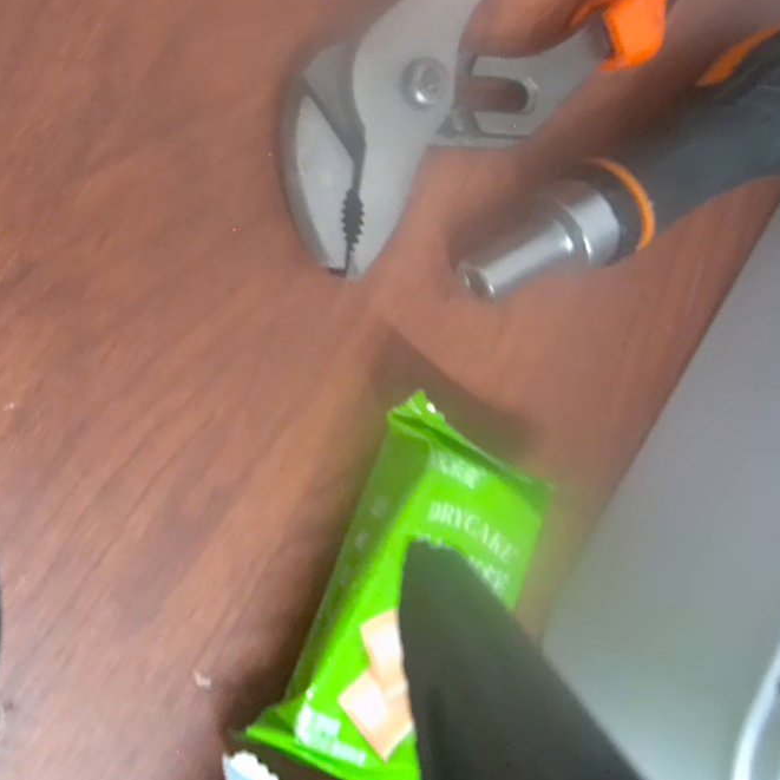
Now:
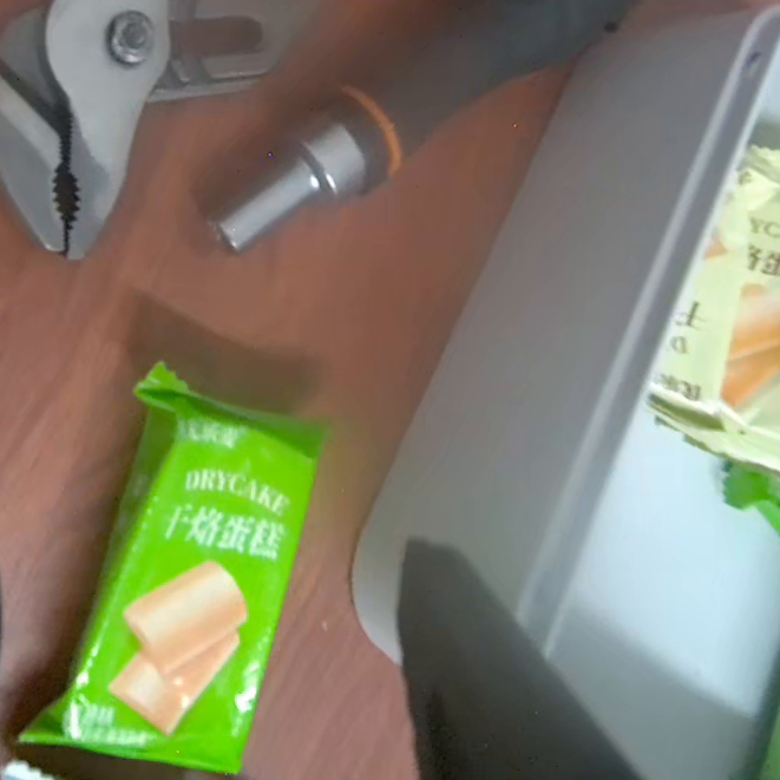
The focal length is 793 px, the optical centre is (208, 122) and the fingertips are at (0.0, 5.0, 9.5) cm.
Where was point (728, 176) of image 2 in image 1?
out of view
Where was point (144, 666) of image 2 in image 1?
[370, 685]
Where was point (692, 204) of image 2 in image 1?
out of view
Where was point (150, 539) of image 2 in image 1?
[393, 561]
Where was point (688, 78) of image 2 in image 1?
out of view
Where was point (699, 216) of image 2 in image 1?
out of view
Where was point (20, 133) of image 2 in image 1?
[321, 154]
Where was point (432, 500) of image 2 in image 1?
[630, 583]
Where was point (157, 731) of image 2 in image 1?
[374, 753]
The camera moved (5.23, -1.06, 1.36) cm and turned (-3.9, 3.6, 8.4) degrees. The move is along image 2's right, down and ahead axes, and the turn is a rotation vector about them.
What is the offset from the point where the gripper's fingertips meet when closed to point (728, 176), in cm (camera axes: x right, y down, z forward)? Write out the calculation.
Match in image 1: out of view, so can't triangulate
Estimated depth ≈ 18.0 cm
Right of the camera = (x - centre x) * depth / focal length = (728 - 208) * 18.0 / 793 = 11.8 cm
Down from the camera = (y - centre y) * depth / focal length = (176 - 122) * 18.0 / 793 = 1.2 cm
Offset = (right, down, depth) - fingertips = (11.8, 1.2, 18.0) - (0.0, 5.0, 9.5) = (11.8, -3.8, 8.5) cm
Between the fingers? no
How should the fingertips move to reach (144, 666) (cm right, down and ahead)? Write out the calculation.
Match in image 1: (370, 685)
Lens distortion: small
Corrected for the turn = (370, 685) rotated by (3.9, -3.6, -8.4) degrees = (385, 577)
Disparity in x = 385 - 144 = 241 px
Pixels from centre = 385 - 208 = 177 px
Depth = (focal length * move right - pixels from centre * move ahead) / disparity = (793 * 5.23 - 177 * 1.36) / 241 = (4147.39 - 240.72) / 241 = 3906.67 / 241 = 16.2 cm
Right of the camera ≈ -1.3 cm
Down from the camera ≈ 10.4 cm
Offset = (right, down, depth) - fingertips = (-1.3, 10.4, 16.2) - (0.0, 5.0, 9.5) = (-1.3, 5.4, 6.7) cm
Between the fingers? no
